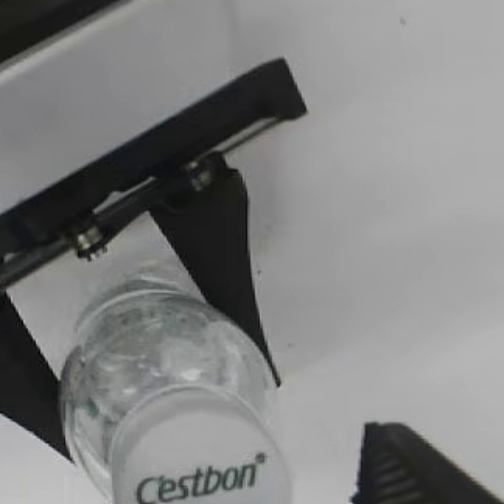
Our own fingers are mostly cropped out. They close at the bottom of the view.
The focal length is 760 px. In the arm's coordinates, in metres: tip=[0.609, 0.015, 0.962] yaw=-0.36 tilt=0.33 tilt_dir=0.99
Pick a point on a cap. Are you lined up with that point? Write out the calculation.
Cap: at (206, 490)
Where the gripper would land: (166, 465)
Gap right in the picture ≈ 0.006 m
Gap up in the picture ≈ -0.005 m
Picture right, in the arm's axes = (cos(yaw), sin(yaw)) = (cos(-0.36), sin(-0.36)) = (0.936, -0.352)
Picture up, in the arm's axes = (-sin(yaw), cos(yaw)) = (0.352, 0.936)
Move = gap right × picture right + gap up × picture up = 0.006 × (0.936, -0.352) + (-0.005) × (0.352, 0.936) = (0.004, -0.007) m
Goal = tip + move = (0.609, 0.015) + (0.004, -0.007) = (0.613, 0.008) m
Distance to move = √(0.004² + (-0.007)²) = 0.008 m
Lined up (within 0.02 m)? 0.008 < 0.02, so yes
